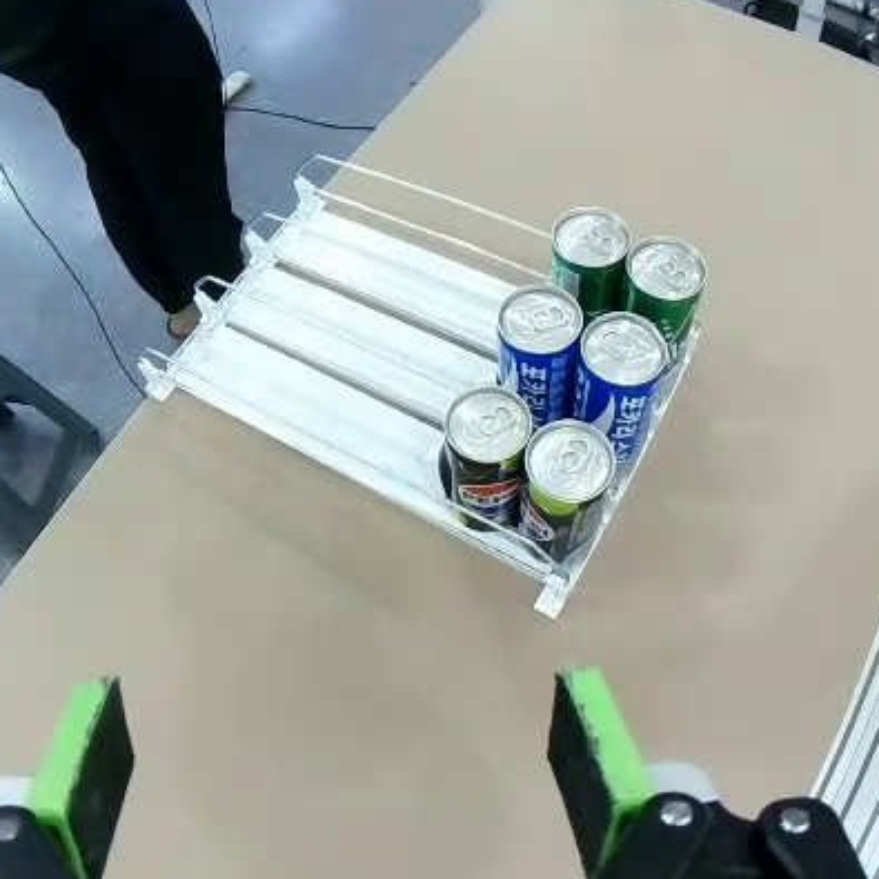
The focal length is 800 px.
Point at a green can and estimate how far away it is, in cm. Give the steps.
Pixel: (588, 234)
Edge pixels: (552, 263), (624, 263)
Apparent size = 624 − 552 = 72 px
True size ≈ 4.6 cm
Distance = focal length × true size ÷ apparent size = 800 × 4.6 ÷ 72 = 51.1 cm
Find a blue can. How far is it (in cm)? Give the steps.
Pixel: (539, 321)
Edge pixels: (499, 356), (575, 356)
Apparent size = 575 − 499 = 76 px
True size ≈ 4.6 cm
Distance = focal length × true size ÷ apparent size = 800 × 4.6 ÷ 76 = 48.4 cm
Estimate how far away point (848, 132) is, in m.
0.68
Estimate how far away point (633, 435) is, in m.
0.49
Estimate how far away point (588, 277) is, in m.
0.48
